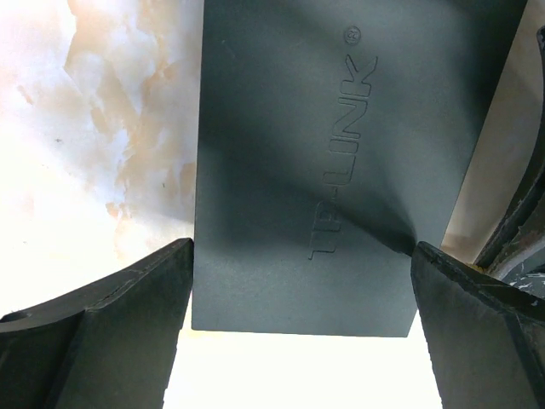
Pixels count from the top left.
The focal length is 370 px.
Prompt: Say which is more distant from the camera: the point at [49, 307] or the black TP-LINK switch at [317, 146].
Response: black TP-LINK switch at [317, 146]

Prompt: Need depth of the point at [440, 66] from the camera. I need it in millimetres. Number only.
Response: 117

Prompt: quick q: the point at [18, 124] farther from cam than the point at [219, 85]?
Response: yes

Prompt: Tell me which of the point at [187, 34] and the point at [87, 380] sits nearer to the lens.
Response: point at [87, 380]

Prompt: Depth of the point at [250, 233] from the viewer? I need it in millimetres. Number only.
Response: 142

